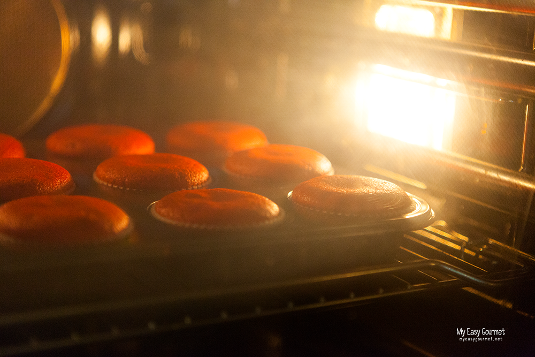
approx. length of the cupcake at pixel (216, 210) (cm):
7.0
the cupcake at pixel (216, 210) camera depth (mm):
436
